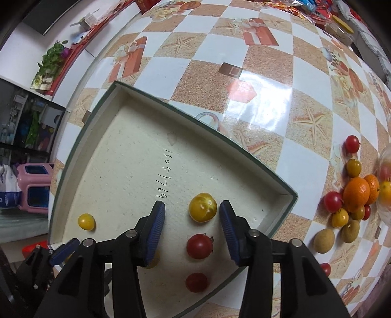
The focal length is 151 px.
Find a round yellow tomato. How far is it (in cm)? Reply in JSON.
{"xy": [203, 207], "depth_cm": 11.3}
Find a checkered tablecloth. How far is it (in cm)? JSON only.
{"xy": [266, 105], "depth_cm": 13.3}
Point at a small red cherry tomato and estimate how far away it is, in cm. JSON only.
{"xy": [200, 246], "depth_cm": 11.0}
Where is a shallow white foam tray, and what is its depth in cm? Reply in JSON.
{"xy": [127, 156], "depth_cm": 15.3}
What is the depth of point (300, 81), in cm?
12.5
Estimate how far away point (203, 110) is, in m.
0.146
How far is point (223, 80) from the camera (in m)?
0.145
